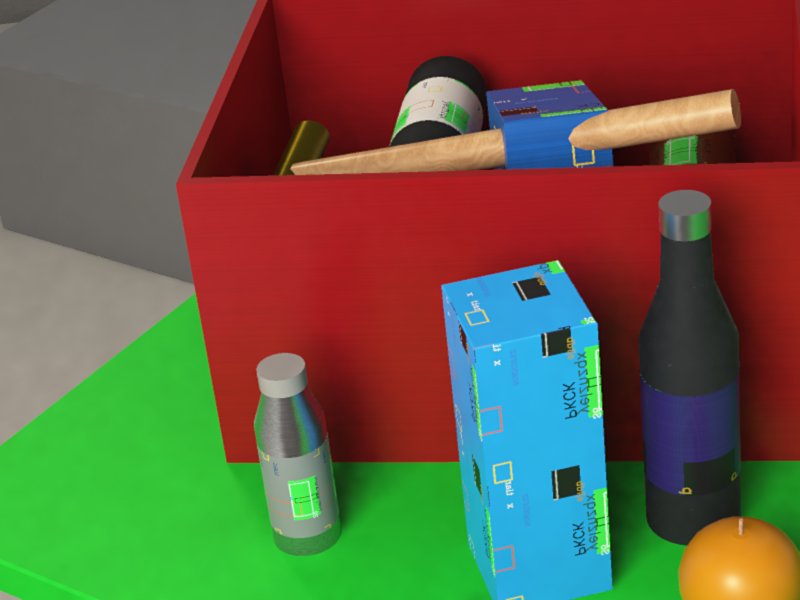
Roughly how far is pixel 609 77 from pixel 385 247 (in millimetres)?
321

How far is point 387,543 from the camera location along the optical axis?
1.29 metres

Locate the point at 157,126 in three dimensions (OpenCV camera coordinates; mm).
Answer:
(-343, -245, 2839)

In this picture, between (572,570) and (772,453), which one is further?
(772,453)

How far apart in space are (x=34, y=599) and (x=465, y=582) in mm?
288

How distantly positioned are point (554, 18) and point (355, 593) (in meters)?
0.48

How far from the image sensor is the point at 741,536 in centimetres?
115.6

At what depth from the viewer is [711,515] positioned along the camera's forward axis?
124.5cm

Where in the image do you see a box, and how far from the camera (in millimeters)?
[530,433], 1154 millimeters

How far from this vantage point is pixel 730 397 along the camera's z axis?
120.8 centimetres

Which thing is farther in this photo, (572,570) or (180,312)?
(180,312)

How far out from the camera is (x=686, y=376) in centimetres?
118.8

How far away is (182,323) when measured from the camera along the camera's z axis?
5.045 feet

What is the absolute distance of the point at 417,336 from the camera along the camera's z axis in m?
1.30

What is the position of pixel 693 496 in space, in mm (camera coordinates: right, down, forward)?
(181, 121, 1236)

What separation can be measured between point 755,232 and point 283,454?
321 millimetres

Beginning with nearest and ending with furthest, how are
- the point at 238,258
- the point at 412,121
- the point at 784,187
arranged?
1. the point at 784,187
2. the point at 238,258
3. the point at 412,121

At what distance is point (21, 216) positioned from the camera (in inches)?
123.15
